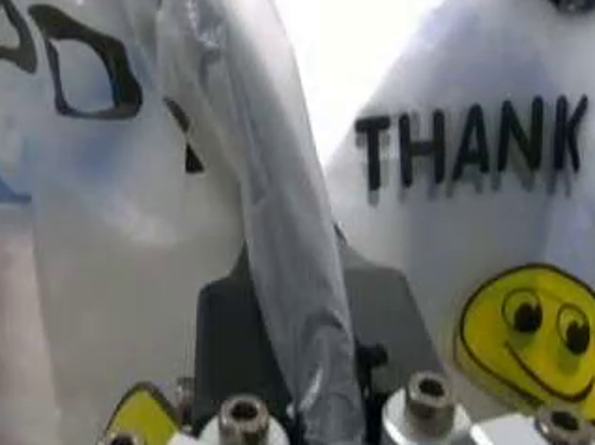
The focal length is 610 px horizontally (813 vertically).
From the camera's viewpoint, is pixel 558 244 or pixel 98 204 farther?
pixel 558 244

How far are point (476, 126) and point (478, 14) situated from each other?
4.5 centimetres

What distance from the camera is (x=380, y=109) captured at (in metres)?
0.337

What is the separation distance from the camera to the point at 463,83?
343mm

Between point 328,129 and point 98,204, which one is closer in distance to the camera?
point 98,204

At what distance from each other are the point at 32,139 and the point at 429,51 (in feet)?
0.786

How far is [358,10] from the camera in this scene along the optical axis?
430 mm

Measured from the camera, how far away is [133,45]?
0.129 m

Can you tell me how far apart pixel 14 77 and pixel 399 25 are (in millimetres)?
236

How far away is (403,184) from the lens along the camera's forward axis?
34.5 cm

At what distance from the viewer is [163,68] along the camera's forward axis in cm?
12.1

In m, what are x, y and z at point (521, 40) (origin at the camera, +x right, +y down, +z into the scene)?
(0.119, -0.073, 0.345)

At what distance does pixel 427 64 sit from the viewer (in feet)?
1.110

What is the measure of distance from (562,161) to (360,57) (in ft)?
0.379

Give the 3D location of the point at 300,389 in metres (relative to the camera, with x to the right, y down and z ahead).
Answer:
(0.000, 0.021, 0.103)

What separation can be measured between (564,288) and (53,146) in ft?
0.919

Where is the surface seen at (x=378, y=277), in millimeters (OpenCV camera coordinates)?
(16, 8, 121)

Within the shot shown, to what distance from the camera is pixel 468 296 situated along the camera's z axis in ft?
1.227

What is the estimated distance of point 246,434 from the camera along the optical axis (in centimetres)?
9.0
